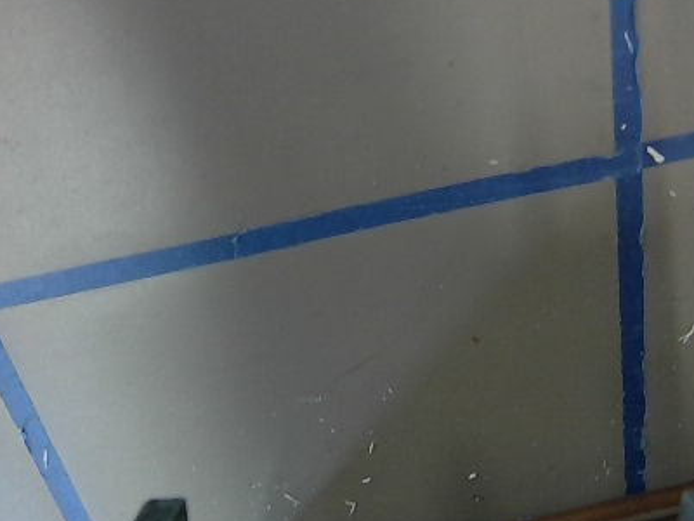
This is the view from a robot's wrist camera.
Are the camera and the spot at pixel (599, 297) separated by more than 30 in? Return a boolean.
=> False
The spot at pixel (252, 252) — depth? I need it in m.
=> 0.291
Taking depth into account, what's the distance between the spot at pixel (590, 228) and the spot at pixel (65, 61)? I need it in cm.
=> 18.7
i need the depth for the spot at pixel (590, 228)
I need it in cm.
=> 29.5
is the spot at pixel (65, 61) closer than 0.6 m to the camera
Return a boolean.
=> True
